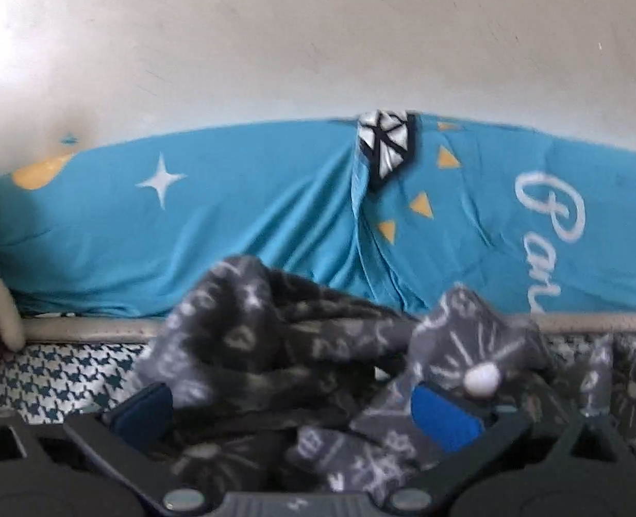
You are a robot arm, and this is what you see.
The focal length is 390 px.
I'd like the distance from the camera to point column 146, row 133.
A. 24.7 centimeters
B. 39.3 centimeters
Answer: B. 39.3 centimeters
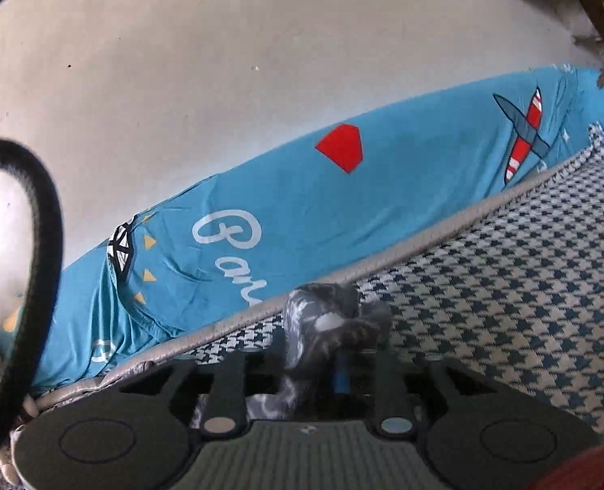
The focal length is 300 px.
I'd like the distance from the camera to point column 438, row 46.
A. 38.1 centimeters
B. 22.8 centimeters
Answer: A. 38.1 centimeters
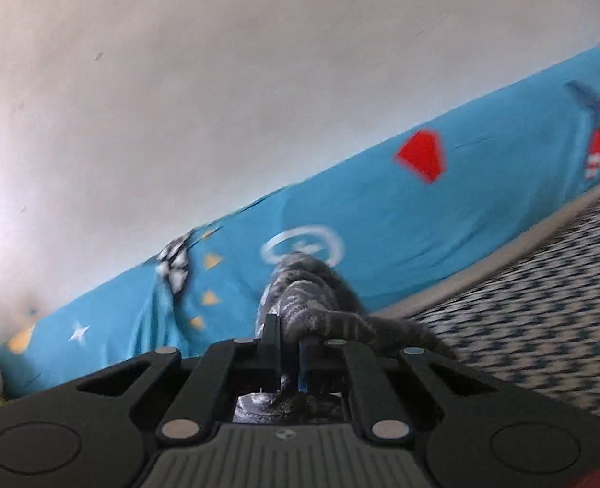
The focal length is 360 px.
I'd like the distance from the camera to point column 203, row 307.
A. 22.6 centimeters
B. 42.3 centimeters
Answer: B. 42.3 centimeters
